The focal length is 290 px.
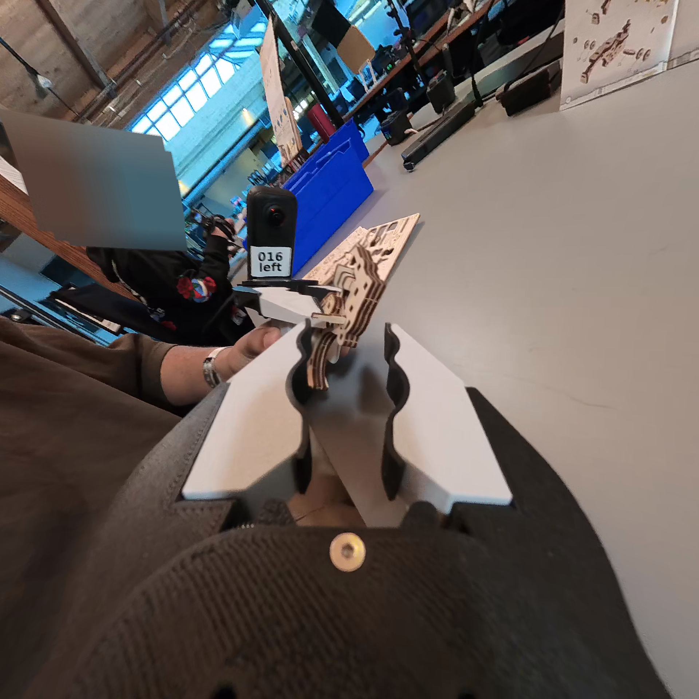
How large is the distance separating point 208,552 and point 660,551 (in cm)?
14.0

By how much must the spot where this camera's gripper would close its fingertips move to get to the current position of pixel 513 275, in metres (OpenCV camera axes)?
(0.121, -0.041, 0.064)

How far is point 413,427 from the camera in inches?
3.07

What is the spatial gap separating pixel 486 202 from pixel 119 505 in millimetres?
357

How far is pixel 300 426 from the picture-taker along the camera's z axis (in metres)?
0.078

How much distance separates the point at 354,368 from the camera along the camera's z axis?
0.275 metres

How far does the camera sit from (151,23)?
4235 mm

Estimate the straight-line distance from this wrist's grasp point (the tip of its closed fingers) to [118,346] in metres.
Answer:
0.366

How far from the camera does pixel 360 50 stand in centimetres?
221.5

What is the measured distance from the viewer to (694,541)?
9.4 cm

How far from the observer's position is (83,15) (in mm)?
3375

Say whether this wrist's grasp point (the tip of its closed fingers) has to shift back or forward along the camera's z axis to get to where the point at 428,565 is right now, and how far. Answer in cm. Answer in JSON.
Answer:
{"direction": "back", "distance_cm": 10.4}

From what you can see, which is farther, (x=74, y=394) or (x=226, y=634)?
(x=74, y=394)

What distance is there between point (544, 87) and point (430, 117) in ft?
1.361

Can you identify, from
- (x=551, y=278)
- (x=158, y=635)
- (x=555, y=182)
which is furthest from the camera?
(x=555, y=182)

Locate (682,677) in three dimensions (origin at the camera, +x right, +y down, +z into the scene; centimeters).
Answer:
(9.3, 9.1, 8.2)

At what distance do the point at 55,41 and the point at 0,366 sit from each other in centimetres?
571.5

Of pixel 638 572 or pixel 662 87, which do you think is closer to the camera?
pixel 638 572

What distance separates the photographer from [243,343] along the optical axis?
0.850ft

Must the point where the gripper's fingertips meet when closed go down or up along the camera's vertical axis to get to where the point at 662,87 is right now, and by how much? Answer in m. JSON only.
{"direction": "up", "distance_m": 0.198}

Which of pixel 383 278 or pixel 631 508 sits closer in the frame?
pixel 631 508

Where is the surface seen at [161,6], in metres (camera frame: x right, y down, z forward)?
(-2.441, -4.447, 3.800)

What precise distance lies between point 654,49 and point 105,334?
6.871 ft

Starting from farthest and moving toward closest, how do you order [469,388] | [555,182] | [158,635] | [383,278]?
[383,278] → [555,182] → [469,388] → [158,635]

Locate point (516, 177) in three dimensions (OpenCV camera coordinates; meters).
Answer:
(0.168, -0.173, 0.295)

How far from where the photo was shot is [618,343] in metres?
0.144

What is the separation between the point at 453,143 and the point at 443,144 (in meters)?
0.041
